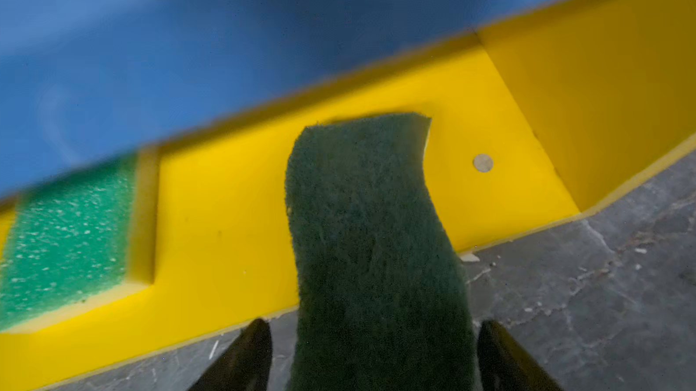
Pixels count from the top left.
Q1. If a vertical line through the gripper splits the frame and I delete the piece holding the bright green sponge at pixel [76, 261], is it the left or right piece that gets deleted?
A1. left

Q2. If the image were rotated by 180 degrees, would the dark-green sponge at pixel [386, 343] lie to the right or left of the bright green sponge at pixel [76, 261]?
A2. left

